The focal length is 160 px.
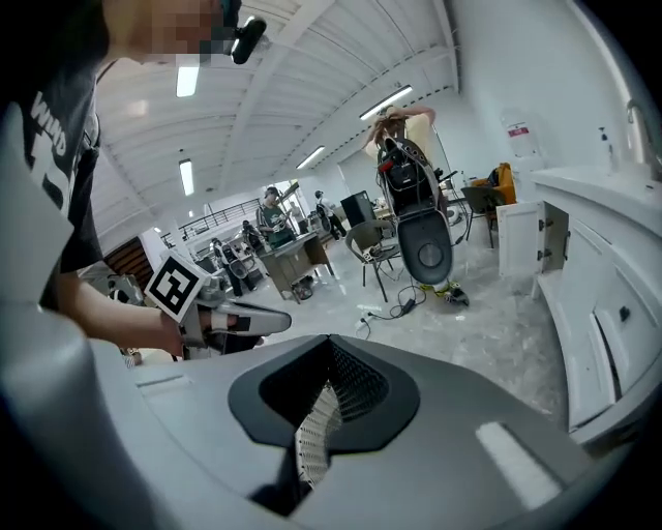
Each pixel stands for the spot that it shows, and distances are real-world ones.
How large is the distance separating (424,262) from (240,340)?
1036 mm

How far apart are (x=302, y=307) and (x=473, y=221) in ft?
9.76

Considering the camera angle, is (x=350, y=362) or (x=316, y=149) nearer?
(x=350, y=362)

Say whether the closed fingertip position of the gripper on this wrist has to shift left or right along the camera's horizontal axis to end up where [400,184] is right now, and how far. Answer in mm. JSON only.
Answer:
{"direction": "right", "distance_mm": 428}

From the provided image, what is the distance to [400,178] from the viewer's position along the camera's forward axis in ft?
2.66

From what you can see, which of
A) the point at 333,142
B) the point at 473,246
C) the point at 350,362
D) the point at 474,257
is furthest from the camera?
the point at 333,142

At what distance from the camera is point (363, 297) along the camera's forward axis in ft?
5.05

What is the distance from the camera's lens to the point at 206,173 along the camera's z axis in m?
2.52

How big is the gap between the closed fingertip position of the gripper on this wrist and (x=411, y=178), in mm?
970

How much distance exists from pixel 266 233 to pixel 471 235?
2.94 meters

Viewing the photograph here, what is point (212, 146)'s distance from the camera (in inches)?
75.67

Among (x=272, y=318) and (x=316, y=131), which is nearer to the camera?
(x=272, y=318)

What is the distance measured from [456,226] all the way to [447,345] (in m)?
2.25

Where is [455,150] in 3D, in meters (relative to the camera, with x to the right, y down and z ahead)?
(3.091, -2.729, 2.760)

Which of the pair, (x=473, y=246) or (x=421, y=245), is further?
(x=473, y=246)

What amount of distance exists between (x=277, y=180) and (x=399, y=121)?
427.5 centimetres

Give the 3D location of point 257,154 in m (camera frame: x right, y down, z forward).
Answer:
(-1.682, -2.391, 2.928)

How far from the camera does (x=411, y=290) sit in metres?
1.31

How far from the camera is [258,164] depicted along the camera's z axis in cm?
332.8

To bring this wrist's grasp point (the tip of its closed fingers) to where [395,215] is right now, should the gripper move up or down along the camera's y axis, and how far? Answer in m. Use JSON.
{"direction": "up", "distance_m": 0.325}

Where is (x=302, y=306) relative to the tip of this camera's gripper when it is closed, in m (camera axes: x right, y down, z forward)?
(-0.355, 0.534, 1.783)

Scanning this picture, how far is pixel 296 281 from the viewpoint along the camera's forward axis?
6.880 ft

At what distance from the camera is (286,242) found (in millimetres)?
2338

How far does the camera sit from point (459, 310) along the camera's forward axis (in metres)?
0.87

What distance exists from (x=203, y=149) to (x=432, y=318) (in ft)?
12.42

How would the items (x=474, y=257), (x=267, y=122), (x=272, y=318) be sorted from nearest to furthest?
(x=272, y=318), (x=474, y=257), (x=267, y=122)

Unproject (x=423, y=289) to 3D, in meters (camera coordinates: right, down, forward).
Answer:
(0.814, 0.257, 1.243)
